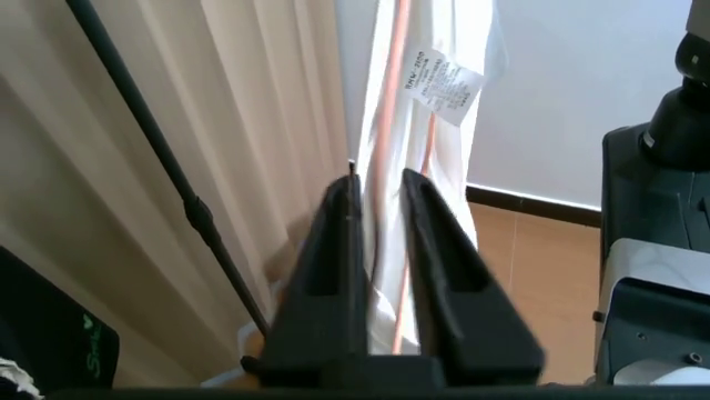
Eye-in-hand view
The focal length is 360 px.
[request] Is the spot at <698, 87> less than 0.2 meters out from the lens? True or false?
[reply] false
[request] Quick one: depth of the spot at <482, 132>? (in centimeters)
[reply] 132.8 centimeters from the camera.
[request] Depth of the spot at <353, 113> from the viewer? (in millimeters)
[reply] About 1484 millimeters from the camera.
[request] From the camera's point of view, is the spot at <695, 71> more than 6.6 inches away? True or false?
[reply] true
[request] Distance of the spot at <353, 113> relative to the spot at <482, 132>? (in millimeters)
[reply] Estimated: 511 millimeters.
